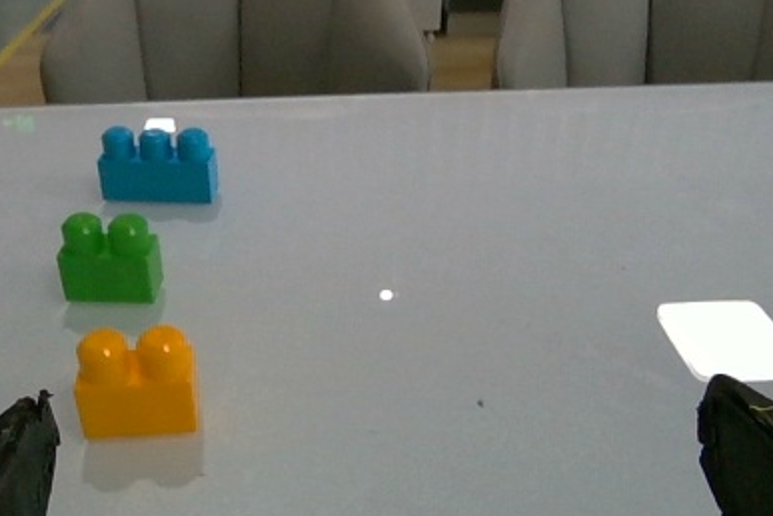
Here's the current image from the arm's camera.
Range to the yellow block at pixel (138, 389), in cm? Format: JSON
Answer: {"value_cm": 42.5}
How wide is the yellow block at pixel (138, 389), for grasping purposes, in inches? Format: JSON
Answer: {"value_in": 2.6}
